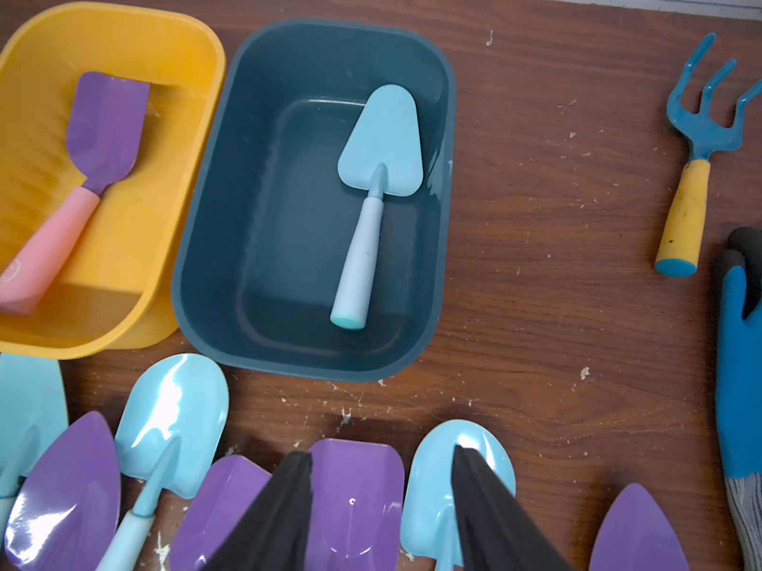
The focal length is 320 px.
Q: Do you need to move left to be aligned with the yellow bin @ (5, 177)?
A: Yes
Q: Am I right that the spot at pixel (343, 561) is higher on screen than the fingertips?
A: No
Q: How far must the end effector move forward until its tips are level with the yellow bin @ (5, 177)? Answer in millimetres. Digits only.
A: 193
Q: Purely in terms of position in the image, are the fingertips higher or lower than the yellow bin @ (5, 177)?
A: Lower
